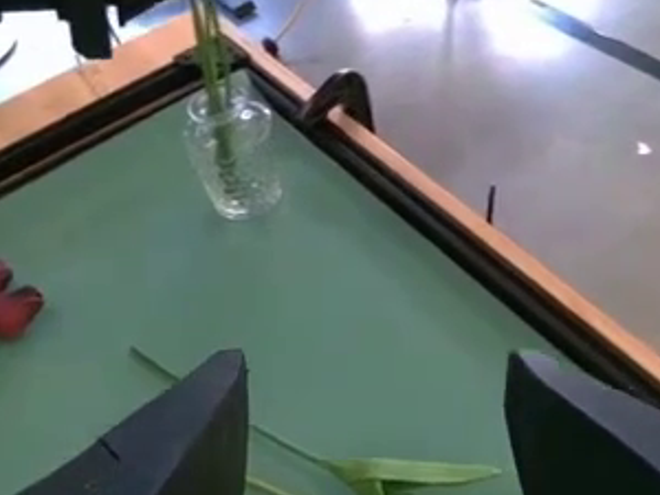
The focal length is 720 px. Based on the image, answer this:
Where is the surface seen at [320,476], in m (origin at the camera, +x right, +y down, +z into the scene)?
(-0.006, 0.141, 0.437)

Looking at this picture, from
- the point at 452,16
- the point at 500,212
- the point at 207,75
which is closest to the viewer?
the point at 207,75

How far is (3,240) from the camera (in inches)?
24.22

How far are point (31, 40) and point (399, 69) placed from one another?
1.331 m

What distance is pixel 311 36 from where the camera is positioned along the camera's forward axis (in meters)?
2.396

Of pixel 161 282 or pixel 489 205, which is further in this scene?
pixel 489 205

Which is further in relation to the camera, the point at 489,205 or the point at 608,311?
the point at 489,205

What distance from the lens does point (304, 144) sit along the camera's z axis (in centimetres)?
65.0

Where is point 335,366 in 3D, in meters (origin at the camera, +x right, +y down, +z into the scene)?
(0.004, 0.081, 0.488)

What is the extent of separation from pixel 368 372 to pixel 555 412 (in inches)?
15.67

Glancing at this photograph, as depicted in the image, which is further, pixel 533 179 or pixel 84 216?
pixel 533 179

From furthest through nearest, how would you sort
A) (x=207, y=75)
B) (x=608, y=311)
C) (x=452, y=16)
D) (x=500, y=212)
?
(x=452, y=16) → (x=500, y=212) → (x=608, y=311) → (x=207, y=75)

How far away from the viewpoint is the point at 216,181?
58.0 centimetres

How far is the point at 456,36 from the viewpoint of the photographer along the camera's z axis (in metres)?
2.270

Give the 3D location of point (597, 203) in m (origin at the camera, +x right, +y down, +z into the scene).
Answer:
(0.637, -0.105, 1.704)

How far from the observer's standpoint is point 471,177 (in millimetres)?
1829

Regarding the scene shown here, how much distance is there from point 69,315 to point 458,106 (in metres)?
1.645

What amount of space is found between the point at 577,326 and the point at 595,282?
1.154m

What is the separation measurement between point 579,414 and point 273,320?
17.58 inches

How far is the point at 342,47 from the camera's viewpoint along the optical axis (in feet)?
7.639

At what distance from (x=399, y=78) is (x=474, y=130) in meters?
0.338

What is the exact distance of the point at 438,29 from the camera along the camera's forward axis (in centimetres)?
231.3

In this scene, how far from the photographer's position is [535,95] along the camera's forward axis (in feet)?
6.606
